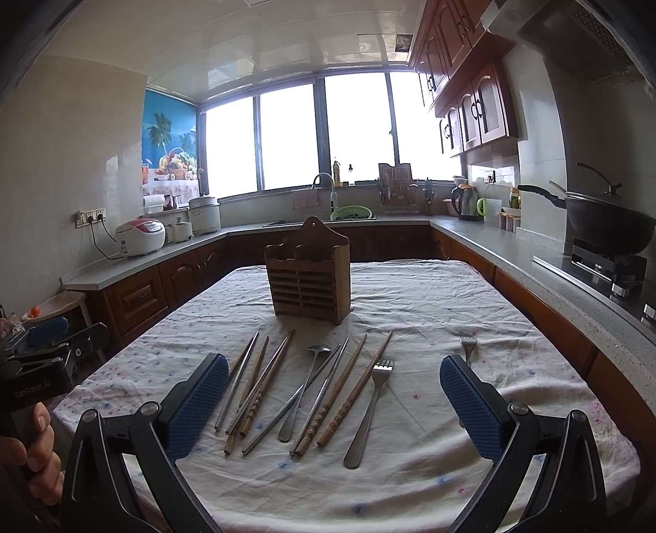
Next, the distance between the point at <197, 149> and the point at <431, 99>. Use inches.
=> ~91.4 inches
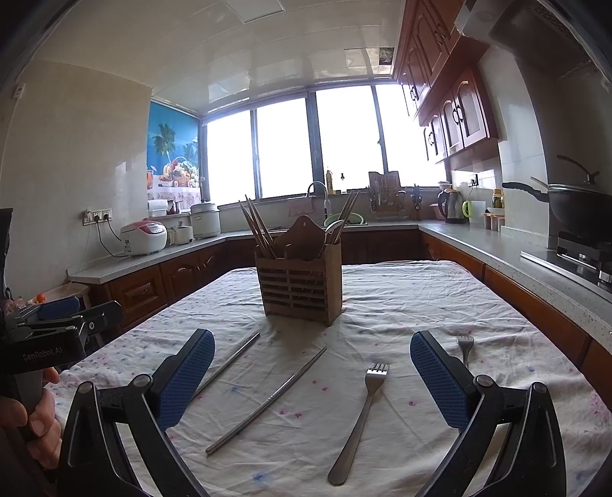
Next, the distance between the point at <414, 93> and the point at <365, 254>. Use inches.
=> ~52.5 inches
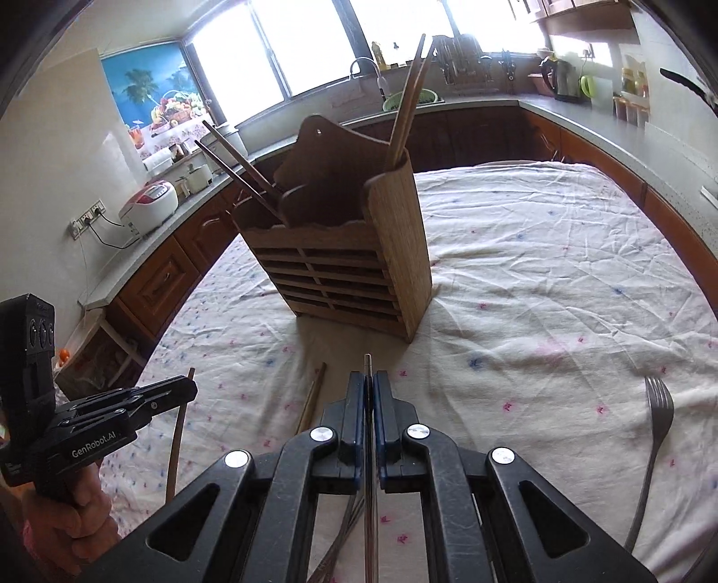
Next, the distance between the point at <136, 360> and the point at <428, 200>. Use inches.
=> ~47.6 inches
